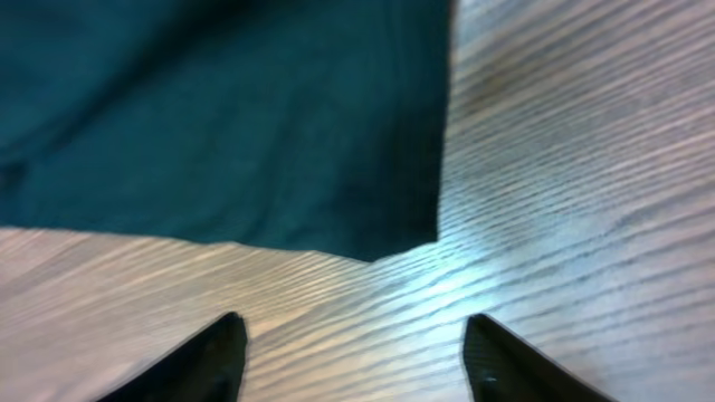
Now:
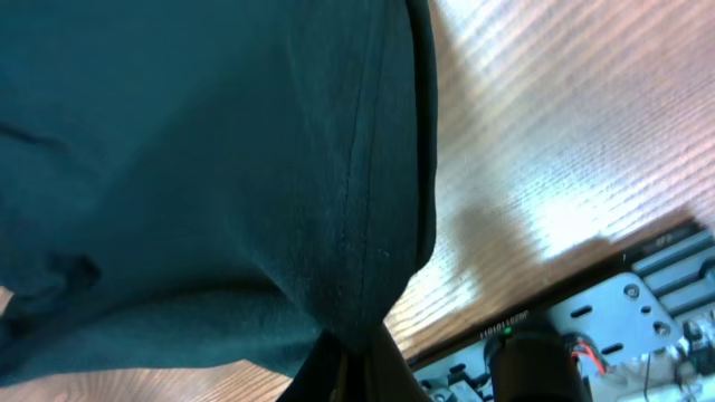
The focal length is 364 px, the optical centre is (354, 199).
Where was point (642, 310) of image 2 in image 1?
out of view
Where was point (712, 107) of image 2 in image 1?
out of view
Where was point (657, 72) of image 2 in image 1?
out of view
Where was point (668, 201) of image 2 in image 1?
out of view
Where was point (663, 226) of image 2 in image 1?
out of view
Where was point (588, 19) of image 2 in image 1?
out of view
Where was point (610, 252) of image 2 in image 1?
out of view
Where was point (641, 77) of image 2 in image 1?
out of view
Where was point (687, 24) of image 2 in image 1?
out of view
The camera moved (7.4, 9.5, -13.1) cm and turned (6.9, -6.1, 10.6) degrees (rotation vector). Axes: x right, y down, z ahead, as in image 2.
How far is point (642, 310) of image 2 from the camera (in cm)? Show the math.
In image 1: out of view, so can't triangulate
Depth by eye ≈ 26.1 cm
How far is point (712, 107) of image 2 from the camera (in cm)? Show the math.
In image 1: out of view, so can't triangulate
Depth by eye ≈ 22.6 cm
